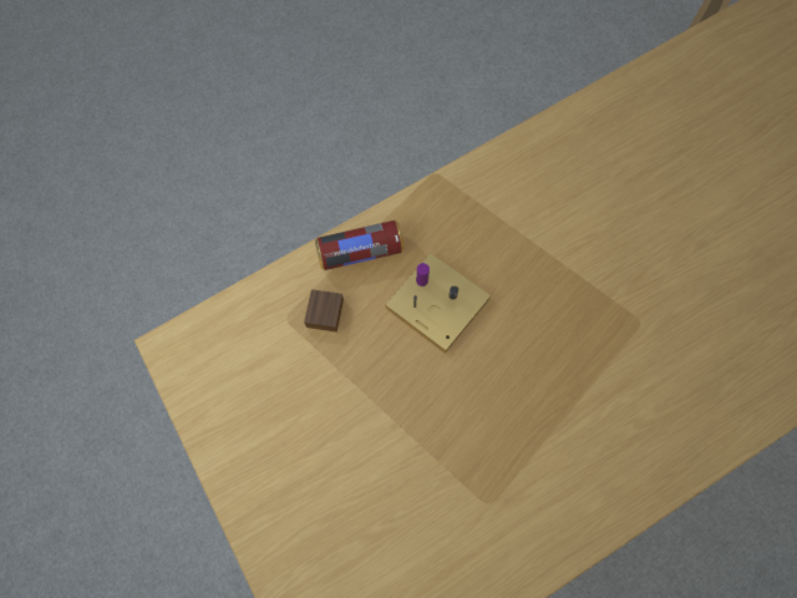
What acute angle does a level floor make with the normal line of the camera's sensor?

68 degrees.

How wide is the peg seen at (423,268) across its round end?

1.9 cm.

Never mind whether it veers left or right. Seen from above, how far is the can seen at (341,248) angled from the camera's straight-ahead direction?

76 degrees.

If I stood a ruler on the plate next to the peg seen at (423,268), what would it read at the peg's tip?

4.4 cm.

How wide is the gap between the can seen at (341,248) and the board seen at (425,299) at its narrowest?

3.4 cm.

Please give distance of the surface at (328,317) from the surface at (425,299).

15.1 cm.

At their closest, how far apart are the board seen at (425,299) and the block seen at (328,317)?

6.7 cm.

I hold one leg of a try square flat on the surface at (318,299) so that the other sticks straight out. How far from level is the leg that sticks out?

90 degrees.

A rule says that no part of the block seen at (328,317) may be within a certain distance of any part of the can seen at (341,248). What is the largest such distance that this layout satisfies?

3.6 cm.

